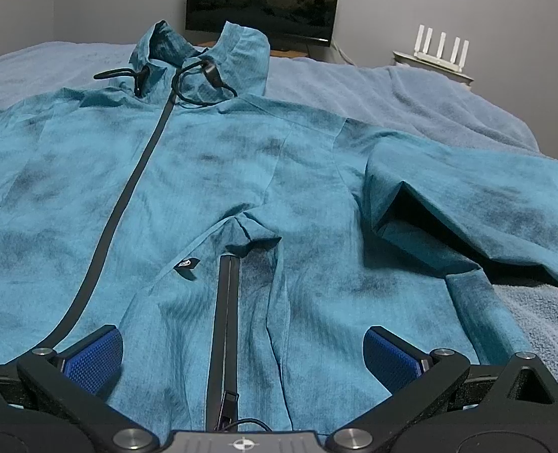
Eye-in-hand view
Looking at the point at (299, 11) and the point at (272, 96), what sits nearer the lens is the point at (272, 96).
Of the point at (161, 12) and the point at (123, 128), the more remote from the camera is the point at (161, 12).
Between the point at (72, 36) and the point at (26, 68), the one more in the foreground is the point at (26, 68).
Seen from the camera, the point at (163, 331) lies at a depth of 22.4 cm.
